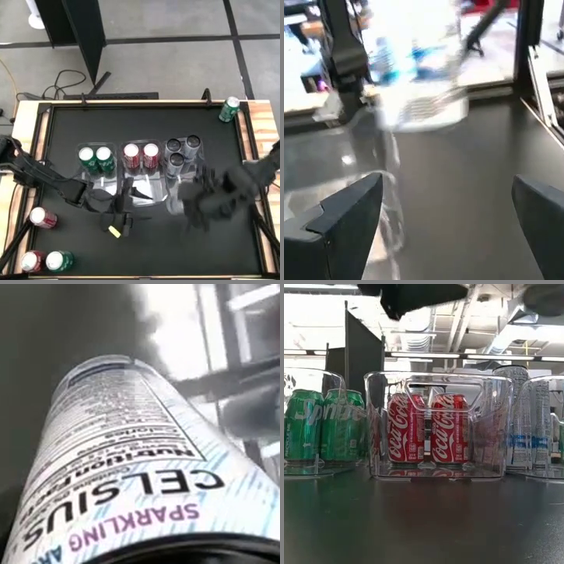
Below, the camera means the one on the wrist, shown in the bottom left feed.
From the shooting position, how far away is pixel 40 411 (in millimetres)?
359

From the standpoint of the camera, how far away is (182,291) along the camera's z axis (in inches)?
14.93

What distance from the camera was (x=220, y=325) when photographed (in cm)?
38.1

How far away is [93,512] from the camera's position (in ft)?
0.22

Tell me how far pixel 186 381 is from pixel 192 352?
0.03 metres

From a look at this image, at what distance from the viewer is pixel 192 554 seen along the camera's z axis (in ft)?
0.20

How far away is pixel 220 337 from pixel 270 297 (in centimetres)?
5.7

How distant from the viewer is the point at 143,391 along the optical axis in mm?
127

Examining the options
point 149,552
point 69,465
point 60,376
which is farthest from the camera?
point 60,376

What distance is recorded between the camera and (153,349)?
1.222ft

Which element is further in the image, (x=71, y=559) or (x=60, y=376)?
(x=60, y=376)

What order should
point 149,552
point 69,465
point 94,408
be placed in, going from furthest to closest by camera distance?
1. point 94,408
2. point 69,465
3. point 149,552

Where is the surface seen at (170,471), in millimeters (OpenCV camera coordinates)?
(5, 8, 74)

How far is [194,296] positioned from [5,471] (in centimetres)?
22.5

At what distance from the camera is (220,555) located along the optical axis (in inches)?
2.48

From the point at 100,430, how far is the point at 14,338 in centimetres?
29.2

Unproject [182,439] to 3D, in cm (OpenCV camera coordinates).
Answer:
(0.9, 0.3, 8.8)

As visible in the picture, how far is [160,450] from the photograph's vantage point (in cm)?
8.2

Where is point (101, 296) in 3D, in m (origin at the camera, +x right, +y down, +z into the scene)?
(-0.034, -0.112, 0.371)

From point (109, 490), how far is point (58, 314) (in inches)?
12.58

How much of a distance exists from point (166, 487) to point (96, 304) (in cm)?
32.4

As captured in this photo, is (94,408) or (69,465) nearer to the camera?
(69,465)

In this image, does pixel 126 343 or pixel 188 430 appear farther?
pixel 126 343
